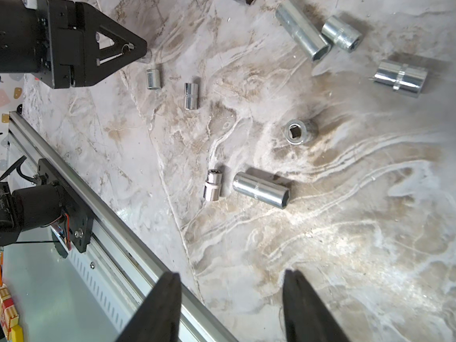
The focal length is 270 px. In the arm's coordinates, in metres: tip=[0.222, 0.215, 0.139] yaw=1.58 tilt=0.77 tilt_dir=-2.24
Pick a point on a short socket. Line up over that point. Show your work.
Short socket: at (300, 130)
Spot straight below the gripper: (339, 207)
Error right in the picture: about -0.021 m
Error up in the picture: about 0.051 m
Picture right, in the arm's axes = (cos(yaw), sin(yaw)) = (cos(1.58), sin(1.58)) = (-0.009, 1.000)
Picture up, in the arm's axes = (-sin(yaw), cos(yaw)) = (-1.000, -0.009)
Move = error right * picture right + error up * picture up = -0.021 * (-0.009, 1.000) + 0.051 * (-1.000, -0.009) = (-0.051, -0.021) m
Goal = tip + move = (0.222, 0.215) + (-0.051, -0.021) = (0.171, 0.194) m
Distance to move = sqrt((-0.051)^2 + (-0.021)^2) = 0.055 m
Lined up before moving (within 0.02 m)? 0.055 >= 0.02, so no
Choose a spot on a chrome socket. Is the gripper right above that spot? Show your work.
Chrome socket: at (290, 15)
Spot straight below the gripper: (339, 207)
Error right in the picture: about -0.030 m
Error up in the picture: about 0.131 m
Picture right, in the arm's axes = (cos(yaw), sin(yaw)) = (cos(1.58), sin(1.58)) = (-0.009, 1.000)
Picture up, in the arm's axes = (-sin(yaw), cos(yaw)) = (-1.000, -0.009)
Move = error right * picture right + error up * picture up = -0.030 * (-0.009, 1.000) + 0.131 * (-1.000, -0.009) = (-0.131, -0.031) m
Goal = tip + move = (0.222, 0.215) + (-0.131, -0.031) = (0.091, 0.184) m
Distance to move = sqrt((-0.131)^2 + (-0.031)^2) = 0.135 m
Lined up (within 0.02 m)? 0.135 >= 0.02, so no
